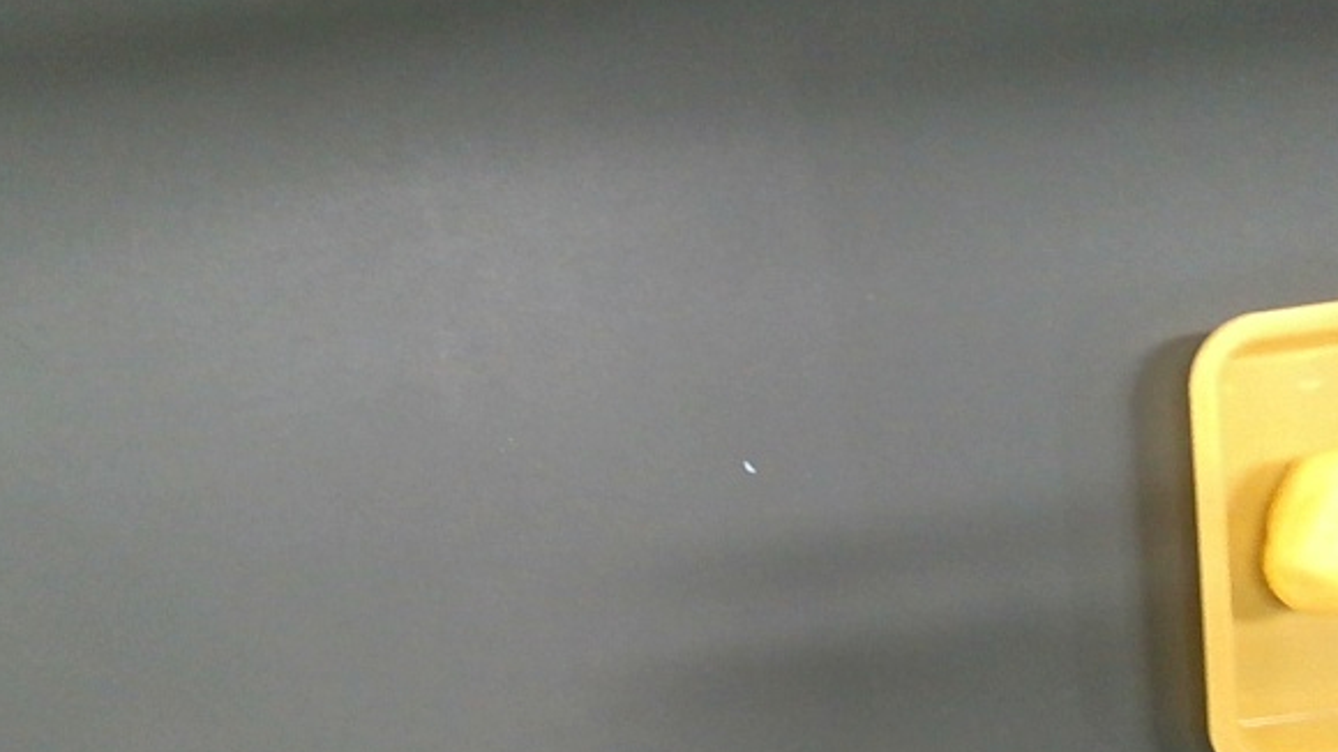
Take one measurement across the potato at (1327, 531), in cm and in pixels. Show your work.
Real size: about 8.5 cm
Endpoints: (1327, 450), (1327, 610)
Size in pixels = 610 - 450 = 160 px
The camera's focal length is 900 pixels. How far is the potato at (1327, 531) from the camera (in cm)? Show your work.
Depth = focal length * real size / size in pixels = 900 * 8.5 / 160 = 47.8 cm
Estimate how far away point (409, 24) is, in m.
0.475
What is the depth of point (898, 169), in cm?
48.3
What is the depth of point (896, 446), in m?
0.502
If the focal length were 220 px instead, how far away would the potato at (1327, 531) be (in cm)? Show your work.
Depth = focal length * real size / size in pixels = 220 * 8.5 / 160 = 11.7 cm
